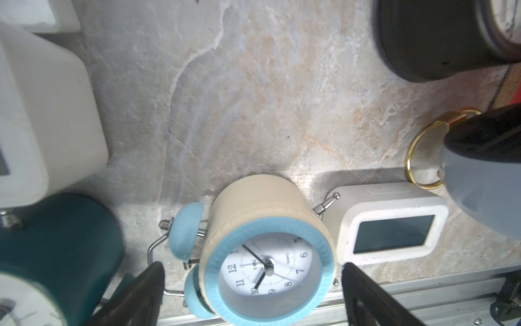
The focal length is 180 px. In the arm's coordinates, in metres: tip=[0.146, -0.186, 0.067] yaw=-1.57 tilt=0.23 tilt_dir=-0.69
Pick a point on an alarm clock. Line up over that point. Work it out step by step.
Alarm clock: at (267, 254)
Spot straight below the gripper: (253, 251)
Offset right in the image ~ 0.009 m
Offset up in the image ~ -0.004 m
Image right, in the arm's axes = (cos(yaw), sin(yaw)) = (cos(-1.57), sin(-1.57)) = (0.001, -1.000)
Image up, in the arm's axes = (-sin(yaw), cos(yaw)) = (1.000, 0.001)
Move = offset right * image right + offset up * image up = 0.009 * (0.001, -1.000) + (-0.004) * (1.000, 0.001) = (-0.004, -0.009) m
Target = tip + move = (0.146, -0.186) + (-0.004, -0.009) = (0.142, -0.195) m
Distance to move = sqrt((-0.004)**2 + (-0.009)**2) = 0.010 m
Lined up already (within 0.02 m)? 0.010 < 0.02, so yes
